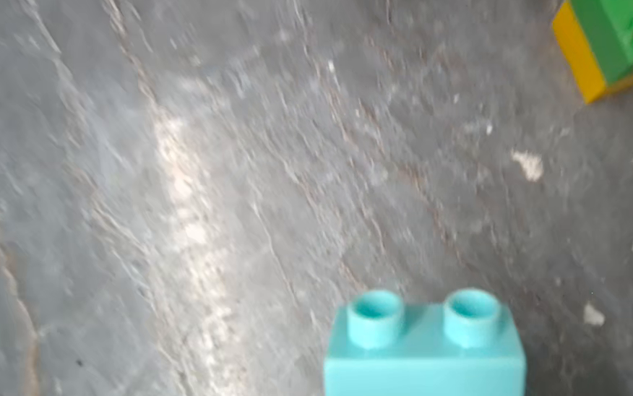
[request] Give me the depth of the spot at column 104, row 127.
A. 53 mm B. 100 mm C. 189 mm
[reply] C.
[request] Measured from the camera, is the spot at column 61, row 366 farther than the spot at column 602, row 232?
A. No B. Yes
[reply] B.
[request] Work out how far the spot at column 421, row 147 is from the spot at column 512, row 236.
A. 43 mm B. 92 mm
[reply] A.
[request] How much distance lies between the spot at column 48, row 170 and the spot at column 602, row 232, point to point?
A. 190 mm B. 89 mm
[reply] A.
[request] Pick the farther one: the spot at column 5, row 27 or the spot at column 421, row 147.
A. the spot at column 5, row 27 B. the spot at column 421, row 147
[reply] A.
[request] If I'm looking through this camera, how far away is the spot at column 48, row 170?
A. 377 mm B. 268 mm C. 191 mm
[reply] C.
